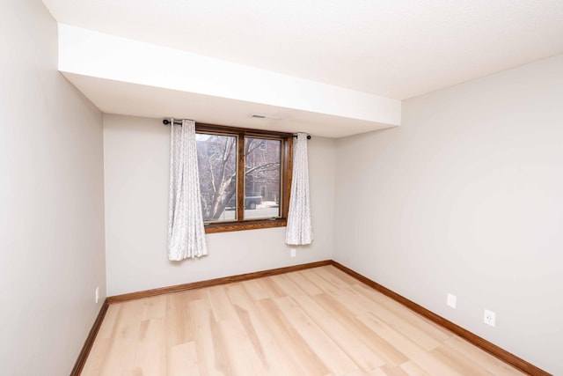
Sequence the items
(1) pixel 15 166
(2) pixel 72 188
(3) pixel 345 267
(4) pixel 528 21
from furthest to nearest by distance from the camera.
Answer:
(3) pixel 345 267
(2) pixel 72 188
(4) pixel 528 21
(1) pixel 15 166

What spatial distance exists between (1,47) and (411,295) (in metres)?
3.42

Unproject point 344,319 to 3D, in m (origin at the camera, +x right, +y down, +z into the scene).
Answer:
(0.63, 1.30, 2.35)

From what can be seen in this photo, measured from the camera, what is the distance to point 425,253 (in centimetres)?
241

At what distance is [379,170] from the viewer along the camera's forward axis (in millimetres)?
2938

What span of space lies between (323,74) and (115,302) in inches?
122

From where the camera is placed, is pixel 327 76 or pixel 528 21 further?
pixel 327 76

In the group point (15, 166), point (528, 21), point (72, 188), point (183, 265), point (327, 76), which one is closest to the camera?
point (15, 166)

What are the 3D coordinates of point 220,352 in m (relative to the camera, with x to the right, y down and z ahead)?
(-0.48, 1.30, 1.87)

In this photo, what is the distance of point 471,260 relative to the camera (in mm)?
2049

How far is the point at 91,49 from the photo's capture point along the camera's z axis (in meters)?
1.47

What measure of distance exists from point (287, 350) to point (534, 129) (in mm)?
2481

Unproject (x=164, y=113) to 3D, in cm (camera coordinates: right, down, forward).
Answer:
(-116, -74, 234)

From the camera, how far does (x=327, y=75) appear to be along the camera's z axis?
2.03 meters

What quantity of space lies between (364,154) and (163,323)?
297cm

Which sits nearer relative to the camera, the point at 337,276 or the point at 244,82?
the point at 244,82

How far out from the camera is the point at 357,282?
10.4ft

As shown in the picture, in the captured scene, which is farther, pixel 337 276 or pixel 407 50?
pixel 337 276

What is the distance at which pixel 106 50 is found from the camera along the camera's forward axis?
1497 mm

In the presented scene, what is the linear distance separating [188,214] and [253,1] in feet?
7.05

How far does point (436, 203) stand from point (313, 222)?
5.64 feet

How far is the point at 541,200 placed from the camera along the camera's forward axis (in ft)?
5.43

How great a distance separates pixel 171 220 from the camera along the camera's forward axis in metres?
2.66
